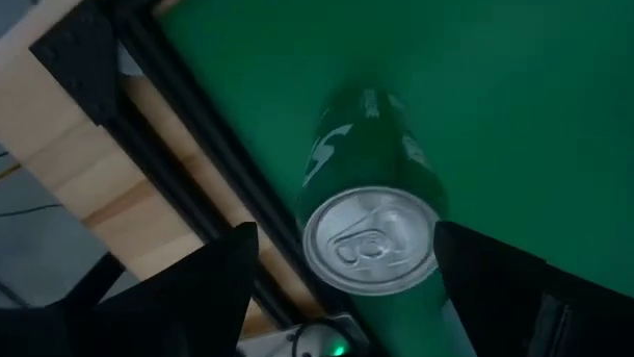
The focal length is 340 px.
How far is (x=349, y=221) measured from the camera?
118 millimetres

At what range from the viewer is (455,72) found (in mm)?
214

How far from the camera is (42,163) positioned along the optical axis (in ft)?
0.892

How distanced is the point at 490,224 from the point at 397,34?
0.531 ft

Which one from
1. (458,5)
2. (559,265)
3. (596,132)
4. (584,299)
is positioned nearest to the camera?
(584,299)

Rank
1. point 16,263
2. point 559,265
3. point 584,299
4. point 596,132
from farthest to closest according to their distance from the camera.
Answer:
point 16,263
point 559,265
point 596,132
point 584,299

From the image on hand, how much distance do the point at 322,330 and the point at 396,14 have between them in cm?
27.3

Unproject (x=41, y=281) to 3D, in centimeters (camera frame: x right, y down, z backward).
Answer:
(-128.6, 48.0, -153.3)

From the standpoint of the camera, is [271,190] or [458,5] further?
[271,190]

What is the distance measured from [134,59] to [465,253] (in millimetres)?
219

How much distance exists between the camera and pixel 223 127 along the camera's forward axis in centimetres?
24.0

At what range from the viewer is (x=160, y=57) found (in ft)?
0.694

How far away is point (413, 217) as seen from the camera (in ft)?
0.377

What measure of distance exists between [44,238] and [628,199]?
1.811m

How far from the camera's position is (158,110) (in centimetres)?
24.0

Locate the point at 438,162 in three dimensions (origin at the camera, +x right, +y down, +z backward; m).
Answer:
(0.087, -0.011, -0.244)

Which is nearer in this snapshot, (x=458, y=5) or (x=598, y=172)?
(x=458, y=5)

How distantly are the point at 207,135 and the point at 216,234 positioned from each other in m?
0.085

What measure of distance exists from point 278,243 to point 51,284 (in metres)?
1.799

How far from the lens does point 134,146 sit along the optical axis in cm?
24.2

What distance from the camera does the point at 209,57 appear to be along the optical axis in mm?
223

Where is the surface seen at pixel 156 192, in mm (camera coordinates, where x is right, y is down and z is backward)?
(-130, 11, -270)

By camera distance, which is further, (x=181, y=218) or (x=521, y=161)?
(x=181, y=218)
